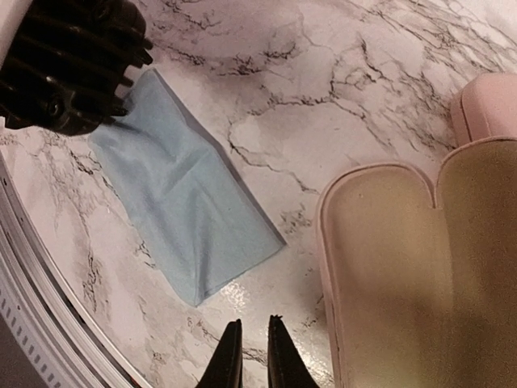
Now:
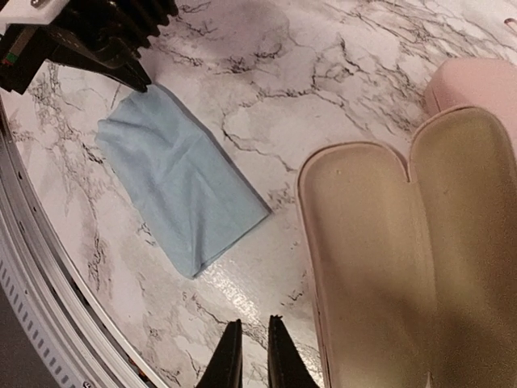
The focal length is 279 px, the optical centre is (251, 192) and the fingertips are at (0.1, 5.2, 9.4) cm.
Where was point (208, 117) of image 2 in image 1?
[212, 126]
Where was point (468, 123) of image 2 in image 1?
[502, 153]
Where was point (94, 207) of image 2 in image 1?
[85, 223]
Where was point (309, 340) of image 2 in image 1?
[322, 365]
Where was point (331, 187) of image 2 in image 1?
[353, 212]
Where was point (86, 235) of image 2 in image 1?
[79, 253]
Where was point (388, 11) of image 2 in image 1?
[412, 11]
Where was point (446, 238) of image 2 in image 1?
[468, 267]
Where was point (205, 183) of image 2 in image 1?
[212, 206]
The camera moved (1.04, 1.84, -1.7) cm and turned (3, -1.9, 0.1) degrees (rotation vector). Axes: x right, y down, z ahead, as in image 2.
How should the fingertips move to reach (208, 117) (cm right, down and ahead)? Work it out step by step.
In image 1: (212, 126)
Lens distortion: small
With the camera's turn undone = (212, 126) rotated by (-3, 1.9, -0.1) degrees = (222, 142)
Parallax in y = 142 - 117 = 25 px
Pixels from centre = 142 - 192 = -50 px
Depth = (focal length * move down - pixels from centre * move ahead) / parallax = (279 * 1.84 - (-50) * (-1.7)) / 25 = (513.36 - 85) / 25 = 428.36 / 25 = 17.1 cm
Right of the camera ~ -2.8 cm
Down from the camera ~ -4.7 cm
From the fingertips = (right, down, depth) - fingertips = (-2.8, -4.7, 17.1) - (0.1, 5.2, 9.4) = (-2.9, -9.9, 7.7) cm
Would the fingertips close on that exact spot? no
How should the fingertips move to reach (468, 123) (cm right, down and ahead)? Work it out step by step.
In image 1: (502, 153)
Lens distortion: too large to triangulate
Depth by eye ~ 8.8 cm
Right of the camera ~ 8.8 cm
Down from the camera ~ -2.8 cm
From the fingertips = (right, down, depth) - fingertips = (8.8, -2.8, 8.8) - (0.1, 5.2, 9.4) = (8.7, -8.0, -0.6) cm
Would the fingertips close on that exact spot? no
